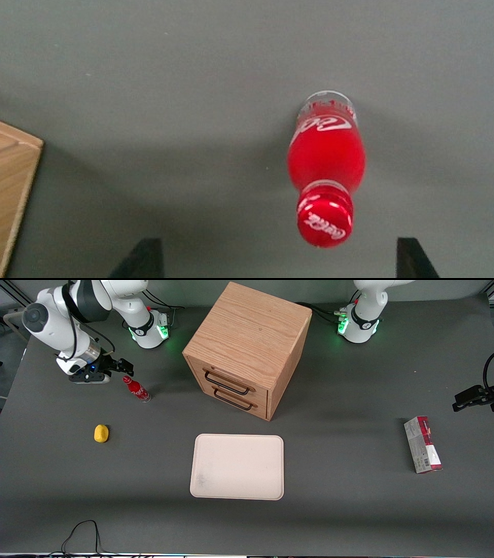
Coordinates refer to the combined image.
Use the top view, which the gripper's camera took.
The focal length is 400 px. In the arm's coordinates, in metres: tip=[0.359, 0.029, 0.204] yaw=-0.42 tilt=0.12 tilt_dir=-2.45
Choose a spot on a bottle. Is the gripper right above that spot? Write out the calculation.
Bottle: at (325, 167)
Where the gripper would land: (289, 174)
Offset right in the image ≈ 0.020 m
Offset up in the image ≈ 0.008 m
Image right, in the arm's axes = (cos(yaw), sin(yaw)) = (cos(-0.42), sin(-0.42)) = (0.913, -0.408)
Image up, in the arm's axes = (-sin(yaw), cos(yaw)) = (0.408, 0.913)
Move = offset right × image right + offset up × image up = 0.020 × (0.913, -0.408) + 0.008 × (0.408, 0.913) = (0.022, -0.001) m
Target = tip + move = (0.359, 0.029) + (0.022, -0.001) = (0.381, 0.028) m
Length of the move = √(0.022² + (-0.001)²) = 0.022 m
Lined up (within 0.02 m)? 0.022 ≥ 0.02, so no
